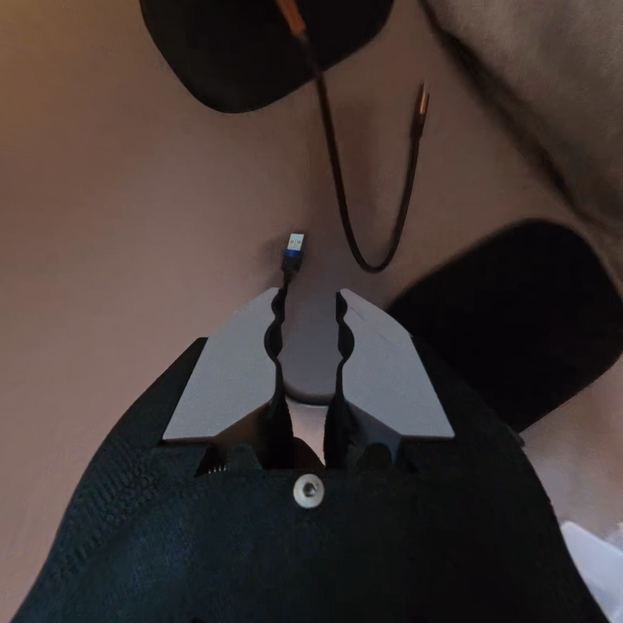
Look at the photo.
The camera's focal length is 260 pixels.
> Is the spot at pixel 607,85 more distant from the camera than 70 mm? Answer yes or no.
yes
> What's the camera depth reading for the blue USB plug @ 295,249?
192 mm.
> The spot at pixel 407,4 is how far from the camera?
214 mm.
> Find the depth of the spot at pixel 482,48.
The depth is 195 mm.
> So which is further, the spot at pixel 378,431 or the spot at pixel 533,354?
That would be the spot at pixel 533,354.
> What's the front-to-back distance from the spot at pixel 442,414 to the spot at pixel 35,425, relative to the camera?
Roughly 112 mm farther from the camera.
